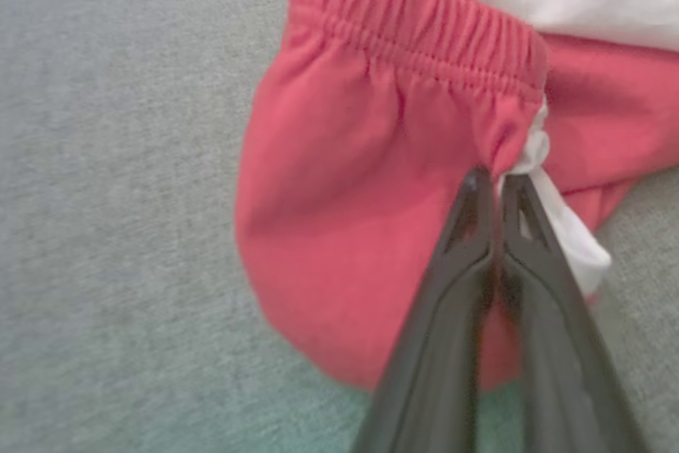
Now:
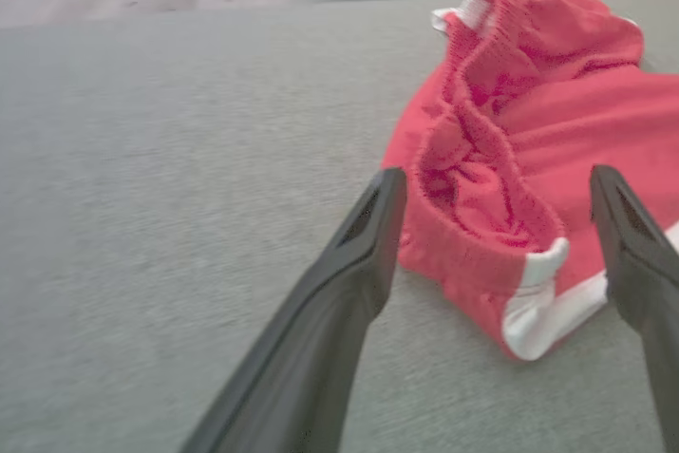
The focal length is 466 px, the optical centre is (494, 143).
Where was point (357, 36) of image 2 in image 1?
out of view
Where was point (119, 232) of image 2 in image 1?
out of view
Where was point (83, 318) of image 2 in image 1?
out of view
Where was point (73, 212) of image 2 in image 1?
out of view
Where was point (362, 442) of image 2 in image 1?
out of view
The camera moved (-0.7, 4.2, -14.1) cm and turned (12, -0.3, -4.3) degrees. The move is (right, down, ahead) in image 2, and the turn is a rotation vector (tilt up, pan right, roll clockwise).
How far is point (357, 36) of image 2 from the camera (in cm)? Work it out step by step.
Match in image 1: out of view, so can't triangulate
Depth ≈ 33.7 cm
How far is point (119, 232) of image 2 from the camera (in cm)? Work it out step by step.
Match in image 1: out of view, so can't triangulate
Depth ≈ 18.7 cm
